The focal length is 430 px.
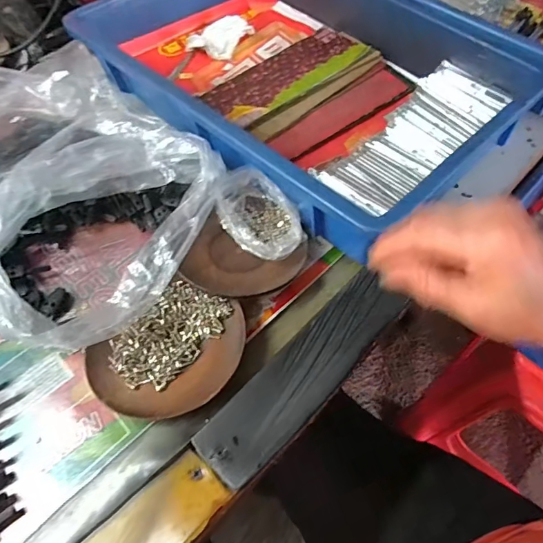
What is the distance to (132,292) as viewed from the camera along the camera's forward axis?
355mm

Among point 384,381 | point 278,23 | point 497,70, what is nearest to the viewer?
point 497,70

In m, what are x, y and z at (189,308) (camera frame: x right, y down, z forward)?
(-0.064, 0.030, 0.367)

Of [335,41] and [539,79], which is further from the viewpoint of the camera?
[335,41]

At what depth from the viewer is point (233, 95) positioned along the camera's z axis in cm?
48.0

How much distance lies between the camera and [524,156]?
0.44 meters

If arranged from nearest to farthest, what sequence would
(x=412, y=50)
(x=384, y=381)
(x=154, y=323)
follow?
(x=154, y=323)
(x=412, y=50)
(x=384, y=381)

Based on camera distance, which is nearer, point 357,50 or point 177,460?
point 177,460

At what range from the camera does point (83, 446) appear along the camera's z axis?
328 millimetres

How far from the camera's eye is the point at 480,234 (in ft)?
0.66

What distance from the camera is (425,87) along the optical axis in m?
0.45

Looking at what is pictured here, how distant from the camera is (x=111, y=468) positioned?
31.7 centimetres

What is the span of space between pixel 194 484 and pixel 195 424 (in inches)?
1.49

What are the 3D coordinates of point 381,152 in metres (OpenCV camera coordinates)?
(0.115, -0.124, 0.431)

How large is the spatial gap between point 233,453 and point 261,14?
553 millimetres

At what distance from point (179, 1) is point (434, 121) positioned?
35.5cm

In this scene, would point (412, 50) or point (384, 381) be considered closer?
point (412, 50)

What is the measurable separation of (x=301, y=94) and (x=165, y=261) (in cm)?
25.0

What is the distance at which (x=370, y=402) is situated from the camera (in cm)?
94.6

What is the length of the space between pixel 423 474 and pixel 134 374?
0.30m

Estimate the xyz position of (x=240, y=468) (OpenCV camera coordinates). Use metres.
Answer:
(-0.019, 0.132, 0.302)

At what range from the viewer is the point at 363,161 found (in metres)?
0.42

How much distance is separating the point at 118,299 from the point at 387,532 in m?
0.31
